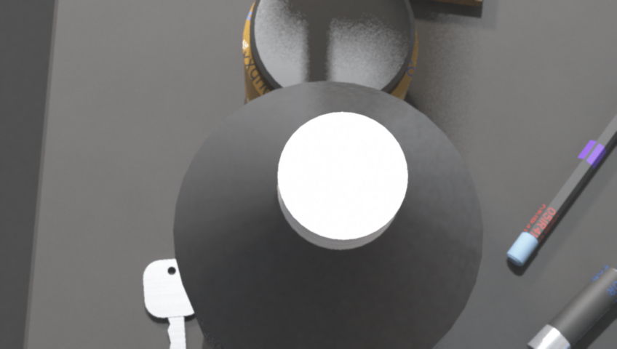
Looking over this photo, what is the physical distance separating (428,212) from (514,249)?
27.1 centimetres

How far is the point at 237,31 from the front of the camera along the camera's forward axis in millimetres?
675

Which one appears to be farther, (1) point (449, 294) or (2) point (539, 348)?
(2) point (539, 348)

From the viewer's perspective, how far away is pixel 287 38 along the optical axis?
0.569 meters

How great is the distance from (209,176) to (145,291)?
0.813 feet

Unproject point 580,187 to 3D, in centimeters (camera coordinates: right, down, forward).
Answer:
(12.2, 0.6, 66.5)

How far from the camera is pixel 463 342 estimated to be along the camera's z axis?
65.0 cm

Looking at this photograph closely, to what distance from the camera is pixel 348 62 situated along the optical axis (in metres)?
0.568

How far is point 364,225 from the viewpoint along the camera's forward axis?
1.125 feet

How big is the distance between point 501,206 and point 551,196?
0.023 m

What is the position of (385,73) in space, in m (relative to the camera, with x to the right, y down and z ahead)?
(0.030, -0.038, 0.568)

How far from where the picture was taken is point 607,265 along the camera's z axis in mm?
648

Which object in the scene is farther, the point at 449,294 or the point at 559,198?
the point at 559,198

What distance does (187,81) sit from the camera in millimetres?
670

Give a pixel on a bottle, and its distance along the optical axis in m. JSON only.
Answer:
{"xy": [327, 224], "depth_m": 0.343}

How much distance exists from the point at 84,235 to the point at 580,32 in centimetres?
24.2

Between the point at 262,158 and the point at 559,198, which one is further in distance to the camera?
the point at 559,198

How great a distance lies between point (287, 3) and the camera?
1.877ft
